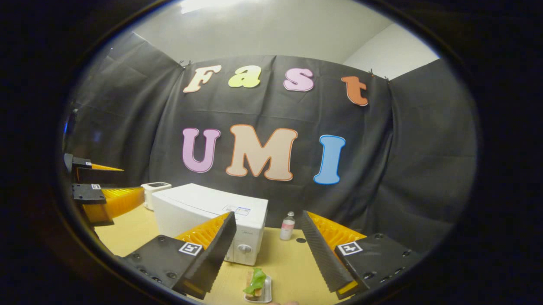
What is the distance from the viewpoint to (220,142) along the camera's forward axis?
77.8 cm

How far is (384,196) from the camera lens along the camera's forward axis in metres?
0.621

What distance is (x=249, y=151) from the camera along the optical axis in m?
0.761

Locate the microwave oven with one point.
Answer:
[212, 216]

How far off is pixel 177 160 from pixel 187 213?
1.933 feet

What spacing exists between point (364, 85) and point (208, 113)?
3.625ft

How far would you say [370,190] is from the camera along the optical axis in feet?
2.308

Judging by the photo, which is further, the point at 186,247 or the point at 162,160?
the point at 162,160

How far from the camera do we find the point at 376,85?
0.694m

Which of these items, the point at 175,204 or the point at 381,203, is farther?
the point at 381,203

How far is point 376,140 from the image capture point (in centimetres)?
67.5

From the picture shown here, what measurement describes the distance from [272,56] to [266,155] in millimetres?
867

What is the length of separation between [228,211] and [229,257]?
8.94 inches

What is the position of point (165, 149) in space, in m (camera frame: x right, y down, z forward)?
(-0.777, -0.030, 0.803)

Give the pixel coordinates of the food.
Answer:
[256,284]

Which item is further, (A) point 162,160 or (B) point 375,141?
(A) point 162,160

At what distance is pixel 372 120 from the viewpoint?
0.698 meters

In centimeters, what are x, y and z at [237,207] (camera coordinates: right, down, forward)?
(-13.3, 23.8, 48.6)

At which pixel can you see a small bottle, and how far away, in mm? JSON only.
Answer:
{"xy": [288, 226], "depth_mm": 603}

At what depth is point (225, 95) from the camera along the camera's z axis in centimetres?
81.0
